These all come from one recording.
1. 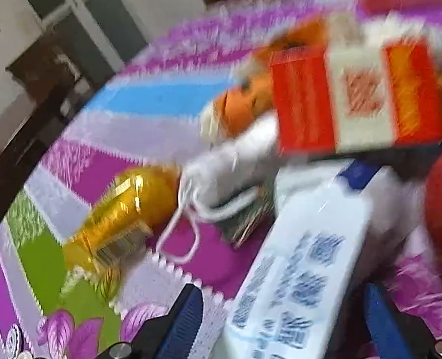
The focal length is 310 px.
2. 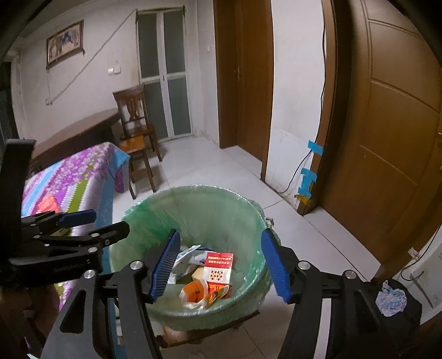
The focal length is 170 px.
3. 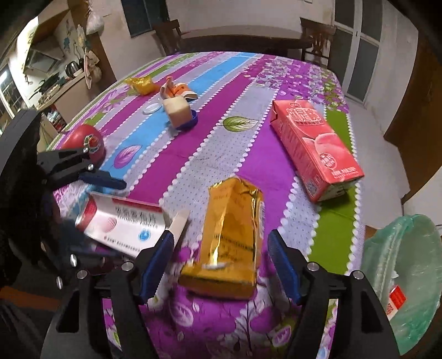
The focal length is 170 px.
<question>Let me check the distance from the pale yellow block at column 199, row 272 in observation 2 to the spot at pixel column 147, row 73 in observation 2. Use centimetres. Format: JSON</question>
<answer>{"answer_cm": 234.8}</answer>
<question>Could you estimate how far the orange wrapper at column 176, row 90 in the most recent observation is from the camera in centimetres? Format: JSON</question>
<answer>{"answer_cm": 29.5}</answer>
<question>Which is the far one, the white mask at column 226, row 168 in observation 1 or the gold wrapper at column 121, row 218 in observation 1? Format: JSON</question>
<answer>{"answer": "gold wrapper"}</answer>
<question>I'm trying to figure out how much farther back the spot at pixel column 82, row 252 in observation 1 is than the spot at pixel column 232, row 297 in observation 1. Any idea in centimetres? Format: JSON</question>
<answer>{"answer_cm": 3.8}</answer>
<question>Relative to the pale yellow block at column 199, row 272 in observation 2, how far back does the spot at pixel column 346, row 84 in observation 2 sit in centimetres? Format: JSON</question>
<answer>{"answer_cm": 33.5}</answer>
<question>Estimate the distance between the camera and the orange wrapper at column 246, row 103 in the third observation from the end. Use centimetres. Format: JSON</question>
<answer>{"answer_cm": 18.0}</answer>
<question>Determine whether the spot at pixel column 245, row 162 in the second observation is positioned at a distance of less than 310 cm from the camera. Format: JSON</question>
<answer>{"answer": true}</answer>
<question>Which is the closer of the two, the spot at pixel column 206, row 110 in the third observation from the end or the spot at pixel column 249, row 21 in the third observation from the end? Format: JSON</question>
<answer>{"answer": "spot at pixel column 206, row 110 in the third observation from the end"}</answer>
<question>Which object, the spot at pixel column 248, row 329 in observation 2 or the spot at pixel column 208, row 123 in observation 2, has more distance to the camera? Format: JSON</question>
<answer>{"answer": "spot at pixel column 208, row 123 in observation 2"}</answer>
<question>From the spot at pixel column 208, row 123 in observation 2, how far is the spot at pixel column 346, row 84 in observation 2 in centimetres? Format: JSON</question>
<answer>{"answer_cm": 186.0}</answer>
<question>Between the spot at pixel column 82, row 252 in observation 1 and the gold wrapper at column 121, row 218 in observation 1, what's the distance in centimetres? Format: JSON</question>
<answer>{"answer_cm": 3.6}</answer>
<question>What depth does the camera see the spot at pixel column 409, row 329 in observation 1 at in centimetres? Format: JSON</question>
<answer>{"answer_cm": 6.6}</answer>
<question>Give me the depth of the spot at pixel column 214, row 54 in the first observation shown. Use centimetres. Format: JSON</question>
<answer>{"answer_cm": 36.6}</answer>
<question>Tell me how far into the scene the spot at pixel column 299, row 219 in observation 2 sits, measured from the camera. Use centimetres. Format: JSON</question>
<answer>{"answer_cm": 114.5}</answer>
